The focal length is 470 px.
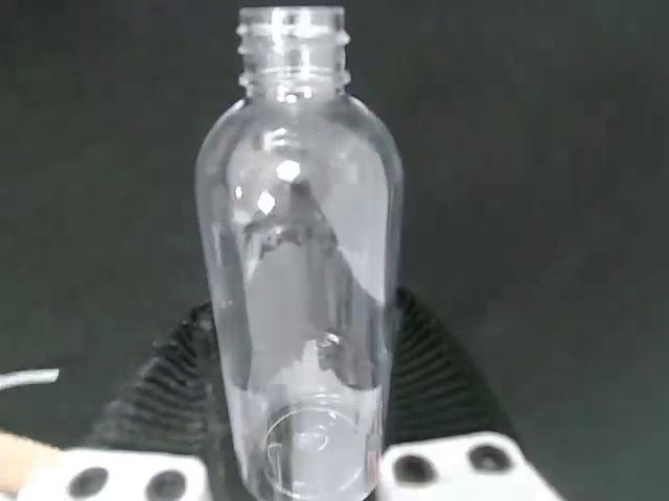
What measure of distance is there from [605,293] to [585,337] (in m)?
0.02

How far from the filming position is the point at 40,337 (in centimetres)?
19.3

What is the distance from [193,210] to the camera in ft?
0.60

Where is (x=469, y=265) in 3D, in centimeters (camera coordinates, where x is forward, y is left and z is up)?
(20.5, -6.1, -0.9)

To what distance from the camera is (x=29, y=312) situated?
189 mm

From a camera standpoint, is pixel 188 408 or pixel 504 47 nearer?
pixel 188 408

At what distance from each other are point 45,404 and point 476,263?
0.637 ft

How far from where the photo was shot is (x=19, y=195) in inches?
6.87

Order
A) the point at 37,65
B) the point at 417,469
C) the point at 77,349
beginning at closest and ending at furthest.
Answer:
1. the point at 417,469
2. the point at 37,65
3. the point at 77,349

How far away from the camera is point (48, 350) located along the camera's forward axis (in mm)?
196

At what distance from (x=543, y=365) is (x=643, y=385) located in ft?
0.19

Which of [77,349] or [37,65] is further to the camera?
[77,349]

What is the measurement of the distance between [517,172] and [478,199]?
1.9 cm

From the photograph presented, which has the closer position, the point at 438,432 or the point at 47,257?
the point at 438,432

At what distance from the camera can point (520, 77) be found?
0.595ft

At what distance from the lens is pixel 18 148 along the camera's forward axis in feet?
0.55

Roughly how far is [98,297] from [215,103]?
0.298 feet

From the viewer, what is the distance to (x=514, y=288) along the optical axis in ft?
0.69

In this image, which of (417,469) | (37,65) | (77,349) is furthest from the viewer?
(77,349)

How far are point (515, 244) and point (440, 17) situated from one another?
0.317 ft

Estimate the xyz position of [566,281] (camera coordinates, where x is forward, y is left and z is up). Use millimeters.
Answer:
(213, -106, -16)

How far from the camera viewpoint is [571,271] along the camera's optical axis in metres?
0.21

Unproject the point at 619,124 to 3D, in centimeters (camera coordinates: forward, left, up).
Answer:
(19.2, -11.7, 4.9)
